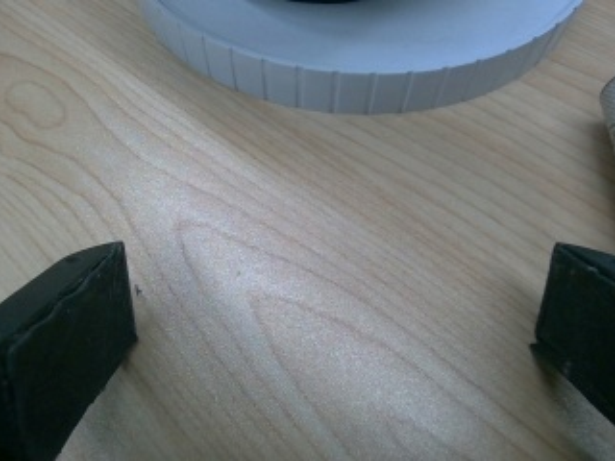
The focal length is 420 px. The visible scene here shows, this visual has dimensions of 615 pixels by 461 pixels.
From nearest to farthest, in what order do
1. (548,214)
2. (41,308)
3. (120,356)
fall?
(41,308), (120,356), (548,214)

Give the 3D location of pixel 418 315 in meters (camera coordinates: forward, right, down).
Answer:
(0.097, 0.026, 0.020)

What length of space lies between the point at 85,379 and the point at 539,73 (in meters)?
0.149

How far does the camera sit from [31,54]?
13.4 cm

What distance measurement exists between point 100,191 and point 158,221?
0.064ft

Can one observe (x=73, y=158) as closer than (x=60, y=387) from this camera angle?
No

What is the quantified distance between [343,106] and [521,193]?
55 millimetres

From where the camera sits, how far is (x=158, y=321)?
0.095 meters

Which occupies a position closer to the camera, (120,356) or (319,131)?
(120,356)

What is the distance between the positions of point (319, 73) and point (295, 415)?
3.41 inches

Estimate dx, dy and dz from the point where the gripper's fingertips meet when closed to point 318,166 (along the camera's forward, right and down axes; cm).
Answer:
(0.4, -0.3, -2.6)

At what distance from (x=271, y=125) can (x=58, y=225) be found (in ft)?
0.209

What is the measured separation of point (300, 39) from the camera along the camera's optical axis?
0.120 m

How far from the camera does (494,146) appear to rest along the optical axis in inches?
4.75

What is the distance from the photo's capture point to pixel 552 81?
13.3cm

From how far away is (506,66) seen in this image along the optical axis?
12.4cm

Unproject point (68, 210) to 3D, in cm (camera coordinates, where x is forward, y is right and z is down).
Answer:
(10.8, -6.3, -0.5)

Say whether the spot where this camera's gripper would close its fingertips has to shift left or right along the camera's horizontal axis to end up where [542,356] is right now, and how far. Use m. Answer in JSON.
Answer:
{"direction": "right", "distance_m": 0.046}

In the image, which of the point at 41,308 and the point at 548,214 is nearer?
the point at 41,308

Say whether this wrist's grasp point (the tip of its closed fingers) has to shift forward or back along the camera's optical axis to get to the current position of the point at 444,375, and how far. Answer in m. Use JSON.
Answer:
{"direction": "back", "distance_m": 0.021}

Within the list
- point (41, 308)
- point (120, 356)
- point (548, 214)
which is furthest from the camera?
point (548, 214)

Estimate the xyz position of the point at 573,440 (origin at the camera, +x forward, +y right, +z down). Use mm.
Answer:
(86, 55, 43)

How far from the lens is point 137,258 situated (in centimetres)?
10.2

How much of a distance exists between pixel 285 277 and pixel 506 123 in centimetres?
8.1

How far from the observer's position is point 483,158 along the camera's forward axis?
119 millimetres

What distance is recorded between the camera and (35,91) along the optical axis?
127mm

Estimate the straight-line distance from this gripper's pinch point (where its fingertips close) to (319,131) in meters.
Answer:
0.039
